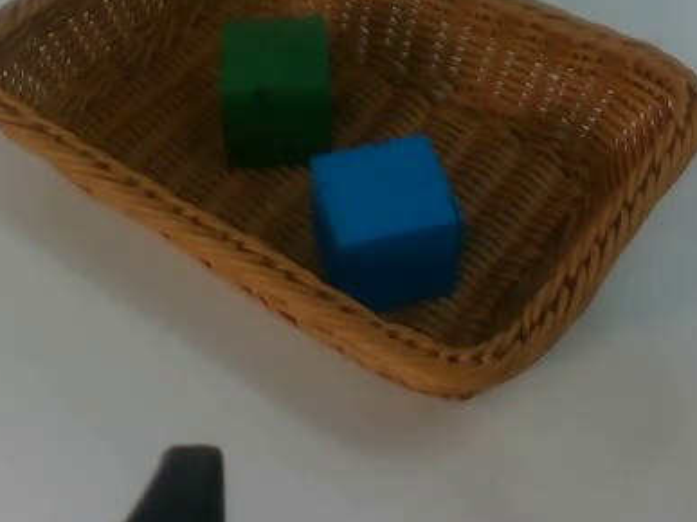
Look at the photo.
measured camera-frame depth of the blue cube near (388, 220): 429 millimetres
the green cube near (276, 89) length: 69 millimetres
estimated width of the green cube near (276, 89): 48 millimetres
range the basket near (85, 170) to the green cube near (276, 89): 91 millimetres
